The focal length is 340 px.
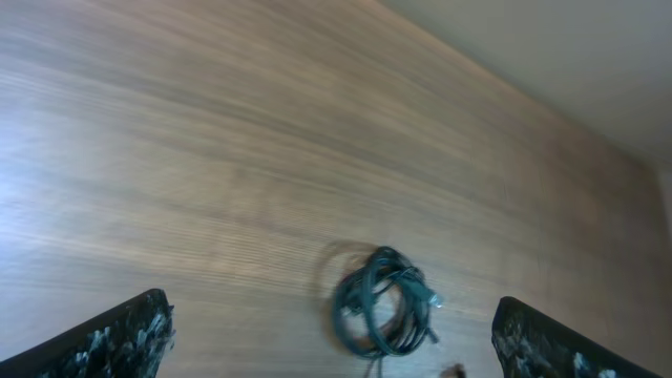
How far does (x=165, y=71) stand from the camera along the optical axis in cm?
30.2

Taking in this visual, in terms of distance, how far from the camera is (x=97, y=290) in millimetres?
244

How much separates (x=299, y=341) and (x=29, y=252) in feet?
0.704

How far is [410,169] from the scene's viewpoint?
1.376ft

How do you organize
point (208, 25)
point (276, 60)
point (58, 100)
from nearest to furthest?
point (58, 100) → point (208, 25) → point (276, 60)

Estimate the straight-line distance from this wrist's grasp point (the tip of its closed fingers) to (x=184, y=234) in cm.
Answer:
22.4

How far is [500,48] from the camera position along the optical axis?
0.520 metres

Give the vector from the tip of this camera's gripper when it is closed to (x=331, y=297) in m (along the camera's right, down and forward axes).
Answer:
(-0.004, 0.071, 0.237)

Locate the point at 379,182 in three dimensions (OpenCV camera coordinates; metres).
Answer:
(0.049, -0.009, 0.392)

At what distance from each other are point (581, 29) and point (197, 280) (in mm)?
574

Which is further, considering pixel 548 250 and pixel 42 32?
pixel 548 250

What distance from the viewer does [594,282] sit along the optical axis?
568 mm

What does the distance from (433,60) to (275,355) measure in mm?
427

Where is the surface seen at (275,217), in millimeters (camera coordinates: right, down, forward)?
(-58, 26, 322)

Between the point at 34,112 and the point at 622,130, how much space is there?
2.989 ft

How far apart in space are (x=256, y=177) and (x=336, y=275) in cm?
12.4

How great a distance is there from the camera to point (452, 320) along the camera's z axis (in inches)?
15.74

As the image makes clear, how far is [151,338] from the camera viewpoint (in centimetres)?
8.6

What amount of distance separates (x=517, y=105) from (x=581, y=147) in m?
0.196

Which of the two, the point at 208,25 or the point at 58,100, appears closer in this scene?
the point at 58,100

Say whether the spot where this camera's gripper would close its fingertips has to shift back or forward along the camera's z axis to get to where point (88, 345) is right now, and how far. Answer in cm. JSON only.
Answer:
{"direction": "back", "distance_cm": 3.0}

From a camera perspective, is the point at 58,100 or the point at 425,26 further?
the point at 425,26

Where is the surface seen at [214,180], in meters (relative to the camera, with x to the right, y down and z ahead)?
(-0.108, -0.009, 0.303)

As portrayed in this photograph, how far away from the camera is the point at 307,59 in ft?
1.247

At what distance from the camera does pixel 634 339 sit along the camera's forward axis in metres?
0.590

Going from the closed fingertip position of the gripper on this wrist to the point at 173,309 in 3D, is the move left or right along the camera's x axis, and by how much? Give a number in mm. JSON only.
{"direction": "left", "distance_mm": 127}

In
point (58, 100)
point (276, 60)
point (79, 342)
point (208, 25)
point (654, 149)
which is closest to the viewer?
point (79, 342)
